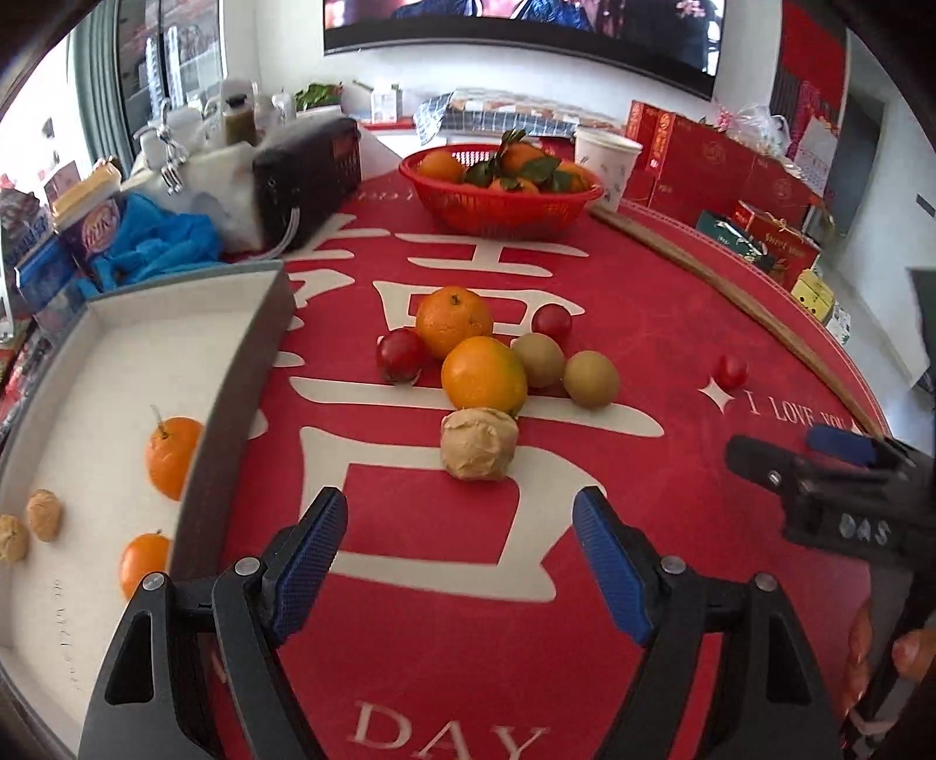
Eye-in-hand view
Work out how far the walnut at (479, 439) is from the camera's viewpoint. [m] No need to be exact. around 0.12 m
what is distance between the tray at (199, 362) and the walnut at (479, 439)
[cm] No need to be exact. around 17 cm
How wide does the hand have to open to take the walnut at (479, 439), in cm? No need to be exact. around 3 cm
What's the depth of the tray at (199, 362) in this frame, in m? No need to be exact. around 0.17 m
